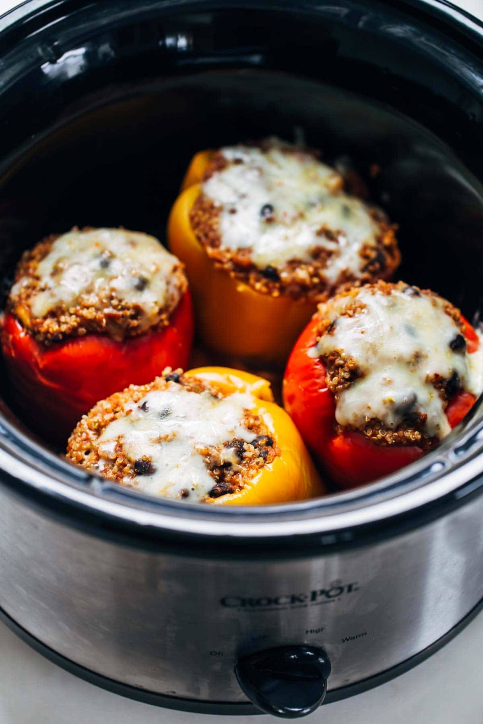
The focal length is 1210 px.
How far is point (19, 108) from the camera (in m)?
0.533
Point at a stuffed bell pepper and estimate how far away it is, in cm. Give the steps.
Position in the image: (198, 441)
Endpoints: (76, 428), (308, 456)
Size in pixels = √((308 − 76)² + (456 − 428)²) = 234 px
Physical size ≈ 9.5 cm
Distance from the camera = focal length × physical size / size in pixels = 1210 × 9.5 / 234 = 49.1 cm
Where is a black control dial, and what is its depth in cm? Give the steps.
Position in the image: (285, 679)
Endpoints: (238, 679), (327, 679)
Size in pixels = 327 − 238 = 89 px
Physical size ≈ 3.3 cm
Distance from the camera = focal length × physical size / size in pixels = 1210 × 3.3 / 89 = 44.9 cm
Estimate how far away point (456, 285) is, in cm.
58.5
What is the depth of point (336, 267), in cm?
56.2
